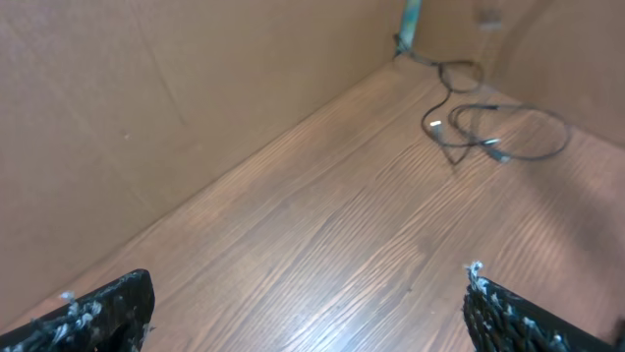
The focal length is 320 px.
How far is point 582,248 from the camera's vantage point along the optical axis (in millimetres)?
605

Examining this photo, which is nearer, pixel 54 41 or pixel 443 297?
pixel 54 41

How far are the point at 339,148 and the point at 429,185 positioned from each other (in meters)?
0.228

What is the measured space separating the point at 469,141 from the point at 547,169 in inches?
7.01

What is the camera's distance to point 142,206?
64.9 cm

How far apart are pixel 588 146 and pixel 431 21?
0.517 meters

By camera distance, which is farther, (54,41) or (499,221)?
(499,221)

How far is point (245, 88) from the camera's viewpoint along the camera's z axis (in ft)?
2.165

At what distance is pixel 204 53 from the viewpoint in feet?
1.818

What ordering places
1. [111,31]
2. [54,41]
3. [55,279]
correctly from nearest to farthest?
[54,41] < [111,31] < [55,279]

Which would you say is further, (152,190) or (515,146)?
(515,146)

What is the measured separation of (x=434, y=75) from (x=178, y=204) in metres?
0.787

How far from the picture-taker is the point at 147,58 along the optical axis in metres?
0.494

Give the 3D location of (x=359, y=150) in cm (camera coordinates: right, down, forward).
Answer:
(11.4, -6.1, 78.1)

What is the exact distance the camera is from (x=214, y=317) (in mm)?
569

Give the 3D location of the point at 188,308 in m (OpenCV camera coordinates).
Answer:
(-0.227, 0.241, 0.580)

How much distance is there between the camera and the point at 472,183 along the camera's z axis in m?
0.707

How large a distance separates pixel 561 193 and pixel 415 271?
382 mm

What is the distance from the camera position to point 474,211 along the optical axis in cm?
66.5

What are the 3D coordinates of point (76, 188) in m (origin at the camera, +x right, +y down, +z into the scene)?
(-0.395, 0.021, 0.531)

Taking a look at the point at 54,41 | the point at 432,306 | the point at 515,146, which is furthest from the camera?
the point at 515,146

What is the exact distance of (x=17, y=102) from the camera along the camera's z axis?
0.413 meters

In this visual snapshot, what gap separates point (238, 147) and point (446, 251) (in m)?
0.498
